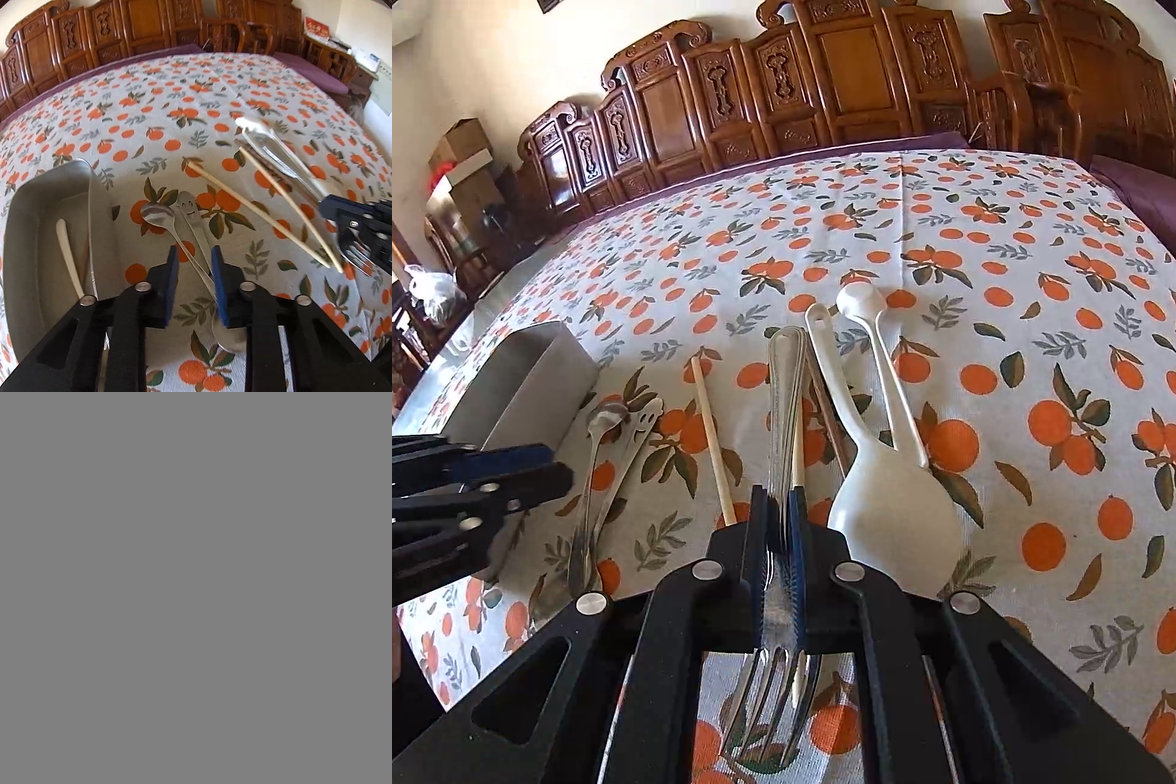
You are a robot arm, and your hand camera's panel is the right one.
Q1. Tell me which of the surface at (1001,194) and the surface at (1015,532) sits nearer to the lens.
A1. The surface at (1015,532)

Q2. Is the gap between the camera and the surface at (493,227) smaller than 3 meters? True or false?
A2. True

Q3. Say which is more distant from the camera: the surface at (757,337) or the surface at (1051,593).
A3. The surface at (757,337)

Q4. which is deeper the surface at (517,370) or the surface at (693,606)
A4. The surface at (517,370)

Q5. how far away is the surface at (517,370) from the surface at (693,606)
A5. 0.351 meters

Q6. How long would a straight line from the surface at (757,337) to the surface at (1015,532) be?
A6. 0.194 meters

